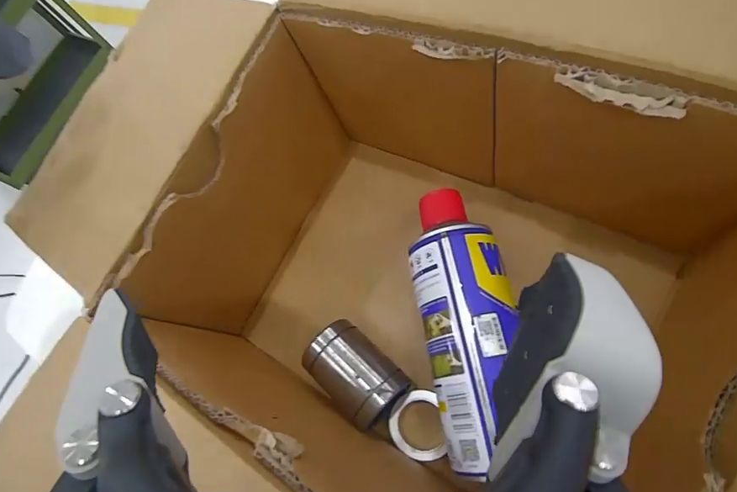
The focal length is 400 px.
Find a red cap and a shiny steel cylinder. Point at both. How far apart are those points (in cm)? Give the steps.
Red cap: pixel (441, 205), depth ≈ 29.6 cm
Shiny steel cylinder: pixel (362, 381), depth ≈ 28.4 cm
Offset across the image ≈ 13.9 cm
Depth offset = 29.6 - 28.4 = 1.2 cm
Straight-line distance = √(offset across the image² + depth offset²) = √(13.9² + 1.2²) = 14.0 cm
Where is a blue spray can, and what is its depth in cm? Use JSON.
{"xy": [463, 291], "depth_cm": 25.7}
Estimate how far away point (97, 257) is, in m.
0.249
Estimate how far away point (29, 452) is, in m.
0.215
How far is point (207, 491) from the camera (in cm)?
17.9
